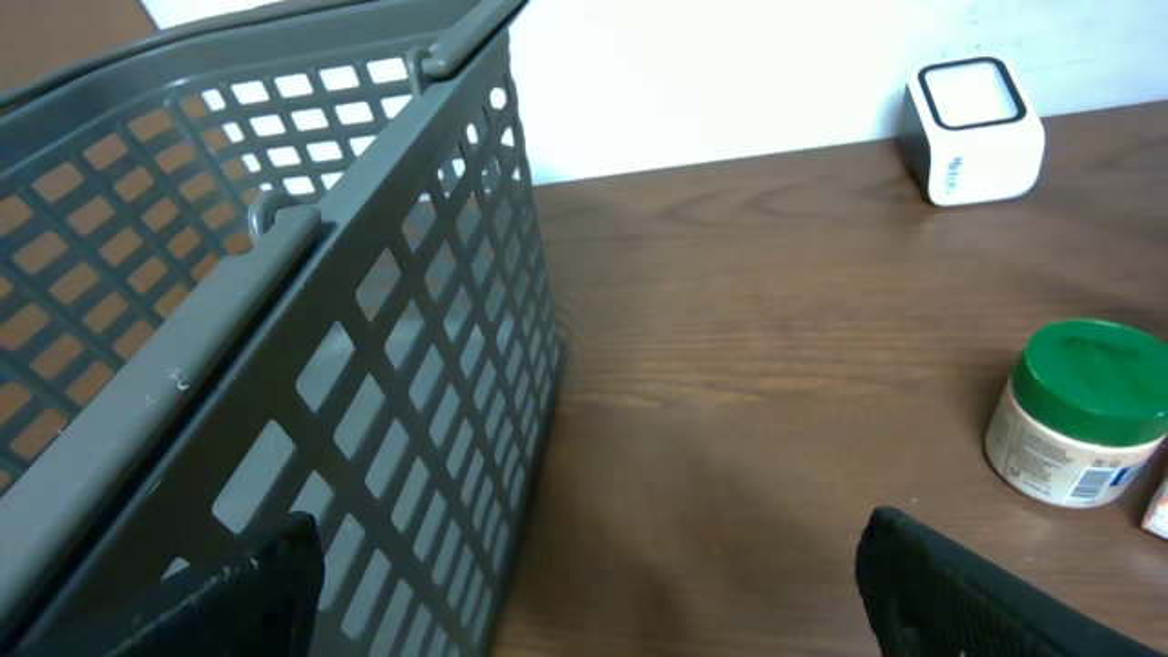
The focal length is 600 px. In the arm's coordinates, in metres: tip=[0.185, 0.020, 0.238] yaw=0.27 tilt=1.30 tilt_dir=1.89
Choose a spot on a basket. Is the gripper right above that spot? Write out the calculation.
Basket: pixel (311, 375)
Going straight down, the gripper lands: below the image
Error right in the image ~ -0.076 m
Error up in the image ~ 0.060 m
Image right, in the arm's axes = (cos(yaw), sin(yaw)) = (cos(0.27), sin(0.27)) = (0.964, 0.267)
Image up, in the arm's axes = (-sin(yaw), cos(yaw)) = (-0.267, 0.964)
Move = error right * image right + error up * image up = -0.076 * (0.964, 0.267) + 0.060 * (-0.267, 0.964) = (-0.089, 0.038) m
New position = tip + move = (0.185, 0.020) + (-0.089, 0.038) = (0.096, 0.058) m
Length of the move = sqrt((-0.089)**2 + 0.038**2) = 0.097 m
Lined up (within 0.02 m)? 0.097 >= 0.02, so no
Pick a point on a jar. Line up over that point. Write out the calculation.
Jar: pixel (1077, 431)
Going straight down, the gripper lands: below the image
Error right in the image ~ 0.210 m
Error up in the image ~ 0.132 m
Image right, in the arm's axes = (cos(yaw), sin(yaw)) = (cos(0.27), sin(0.27)) = (0.964, 0.267)
Image up, in the arm's axes = (-sin(yaw), cos(yaw)) = (-0.267, 0.964)
Move = error right * image right + error up * image up = 0.210 * (0.964, 0.267) + 0.132 * (-0.267, 0.964) = (0.167, 0.183) m
New position = tip + move = (0.185, 0.020) + (0.167, 0.183) = (0.352, 0.203) m
Length of the move = sqrt(0.167**2 + 0.183**2) = 0.248 m
Lined up before the move (within 0.02 m)? 0.248 >= 0.02, so no
